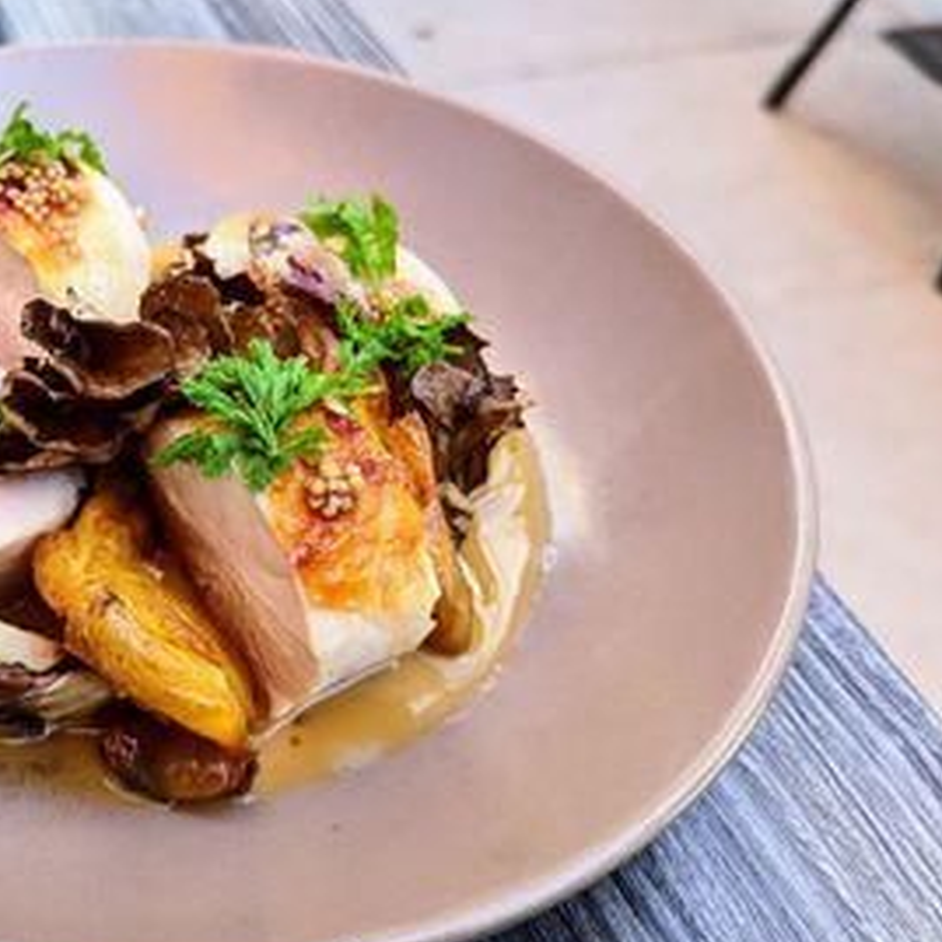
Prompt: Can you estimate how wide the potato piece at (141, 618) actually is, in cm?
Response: 3.1

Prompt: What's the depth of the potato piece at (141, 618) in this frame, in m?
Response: 0.491

